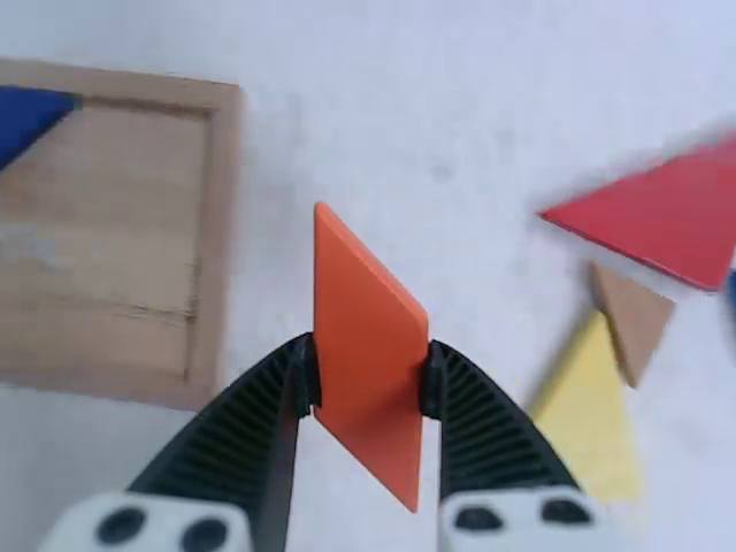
Roughly how far is the spot at (628, 490) from the spot at (562, 221) in the actual scene? A rough figure will do. Reply in plain English.
Best guess: 0.11 metres.

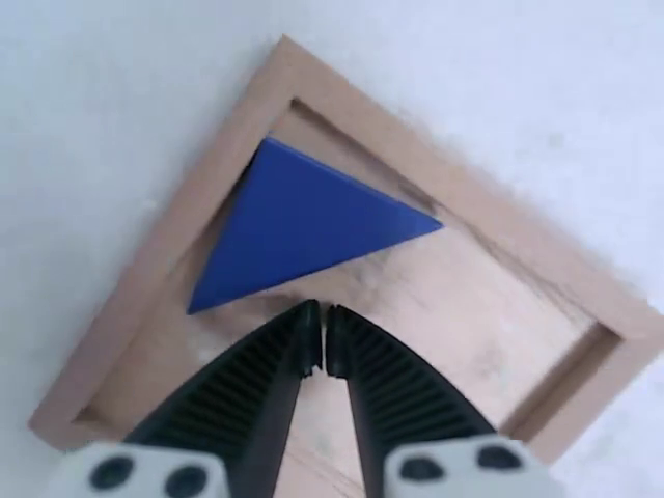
Roughly how far is the spot at (491, 383) from the spot at (423, 144) in the actual scene? A rough figure will do. Reply in plain English.
Best guess: 0.07 metres.

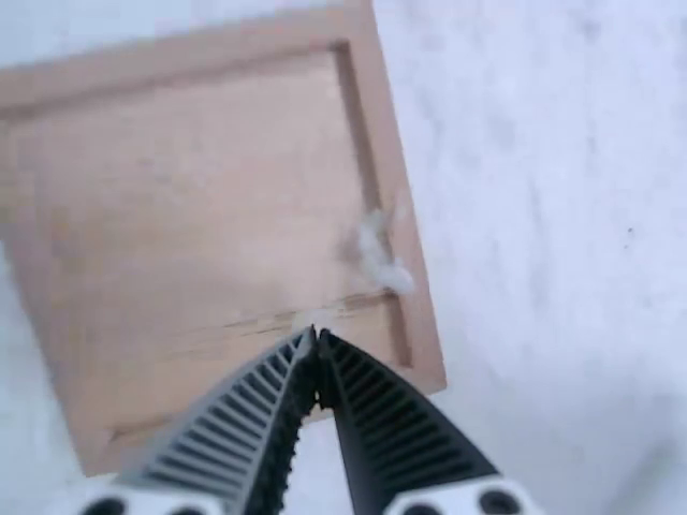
Roughly how far is the spot at (675, 142) from the spot at (397, 442) in the actual scene? A rough figure will do. Reply in plain English.
Best guess: 0.13 metres.

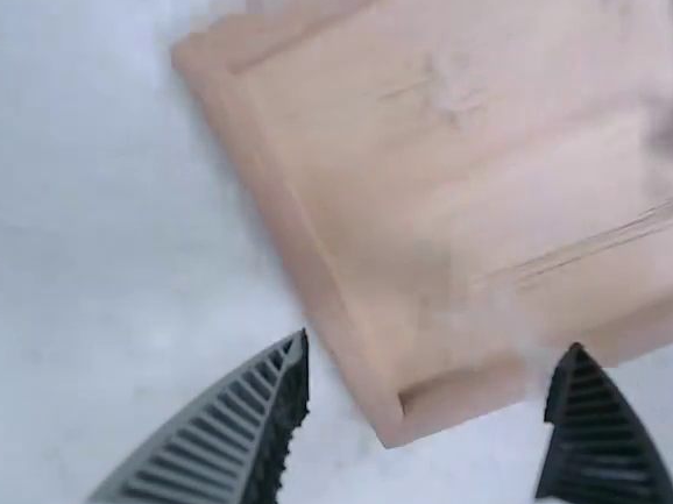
Roughly how far is the spot at (457, 473) from the spot at (628, 483) in the actual scene? A rough figure will do. Reply in plain English.
Best guess: 0.09 metres.

